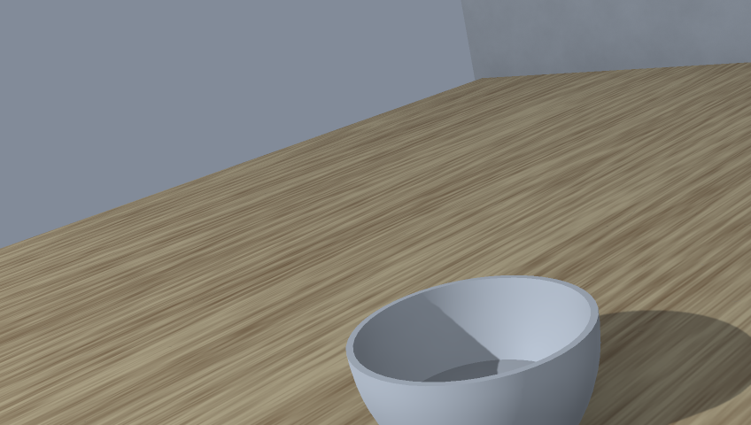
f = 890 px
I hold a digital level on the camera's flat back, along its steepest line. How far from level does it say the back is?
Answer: 75 deg.
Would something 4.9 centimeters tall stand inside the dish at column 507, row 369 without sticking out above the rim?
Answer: Nope.
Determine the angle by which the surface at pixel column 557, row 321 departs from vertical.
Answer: 13 deg.
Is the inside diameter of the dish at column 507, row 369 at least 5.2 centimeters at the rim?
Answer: Yep.
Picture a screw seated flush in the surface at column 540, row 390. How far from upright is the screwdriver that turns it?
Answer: 84 deg.
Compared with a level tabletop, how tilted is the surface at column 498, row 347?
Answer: 67 deg.
